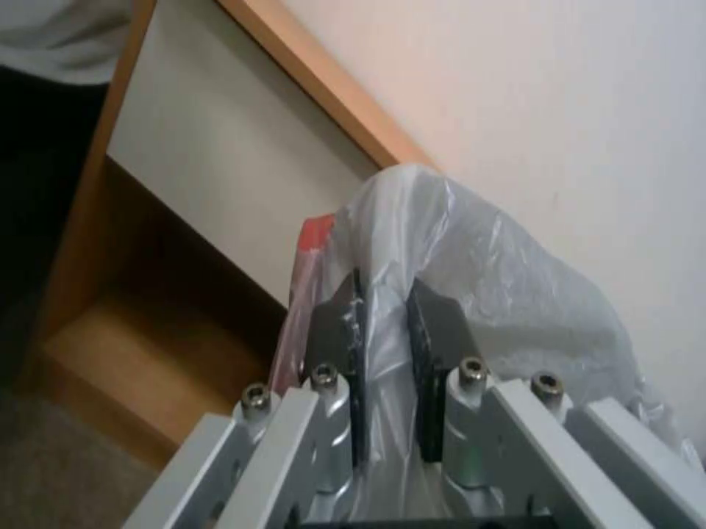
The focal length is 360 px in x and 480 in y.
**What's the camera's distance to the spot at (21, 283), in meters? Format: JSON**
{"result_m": 0.49}

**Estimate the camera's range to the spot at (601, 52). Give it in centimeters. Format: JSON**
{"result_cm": 37}

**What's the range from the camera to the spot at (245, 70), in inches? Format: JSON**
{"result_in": 12}

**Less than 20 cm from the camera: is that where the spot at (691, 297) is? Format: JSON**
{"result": false}

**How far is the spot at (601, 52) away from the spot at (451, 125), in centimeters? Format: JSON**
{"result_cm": 16}

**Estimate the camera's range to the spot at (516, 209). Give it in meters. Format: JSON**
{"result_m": 0.43}

